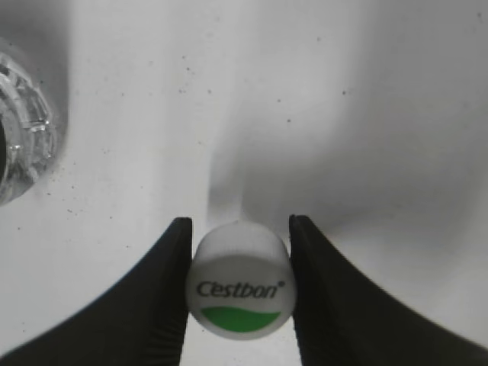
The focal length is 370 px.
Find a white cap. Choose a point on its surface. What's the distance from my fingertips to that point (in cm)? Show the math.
Where the fingertips would meet: pixel (242, 247), depth ≈ 12.1 cm
White cap: pixel (240, 286), depth ≈ 9.8 cm
Ahead = object depth − fingertip depth = 9.8 − 12.1 = -2.3 cm
Right of the fingertips ≈ 0.0 cm
Down from the fingertips ≈ 0.5 cm
Straight-line distance = √(ahead² + right² + down²) = √((-2.3)² + 0.0² + 0.5²) = 2.4 cm
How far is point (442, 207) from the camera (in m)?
0.116
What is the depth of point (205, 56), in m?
0.127
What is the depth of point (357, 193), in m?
0.123
